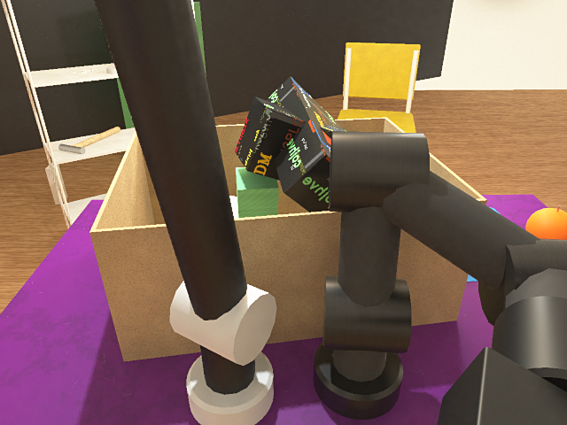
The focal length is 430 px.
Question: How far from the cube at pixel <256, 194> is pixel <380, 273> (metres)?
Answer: 0.216 m.

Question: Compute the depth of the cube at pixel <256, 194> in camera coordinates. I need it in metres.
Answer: 0.534 m.

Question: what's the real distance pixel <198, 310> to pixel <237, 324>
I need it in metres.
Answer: 0.035 m.

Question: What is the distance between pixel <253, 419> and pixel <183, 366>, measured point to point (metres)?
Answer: 0.112 m.

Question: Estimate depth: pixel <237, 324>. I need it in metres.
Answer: 0.348 m.

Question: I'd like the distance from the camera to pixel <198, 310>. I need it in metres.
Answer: 0.357 m.

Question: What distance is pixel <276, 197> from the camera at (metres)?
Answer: 0.541 m.

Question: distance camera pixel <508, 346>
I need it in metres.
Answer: 0.235 m.

